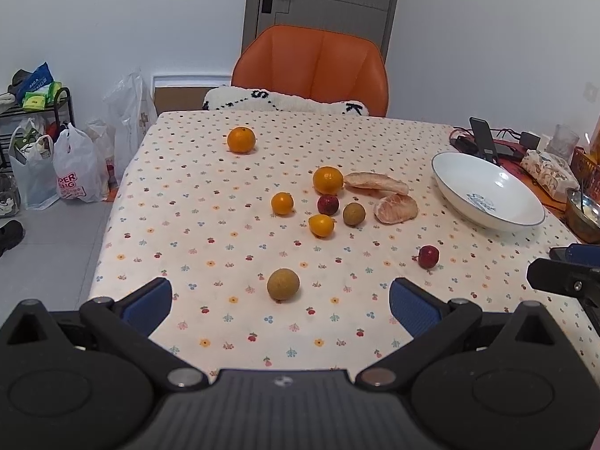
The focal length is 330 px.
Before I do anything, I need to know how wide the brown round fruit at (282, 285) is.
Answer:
28 mm.
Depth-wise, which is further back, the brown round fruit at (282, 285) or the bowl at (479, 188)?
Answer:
The bowl.
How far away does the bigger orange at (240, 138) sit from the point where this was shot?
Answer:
478 mm.
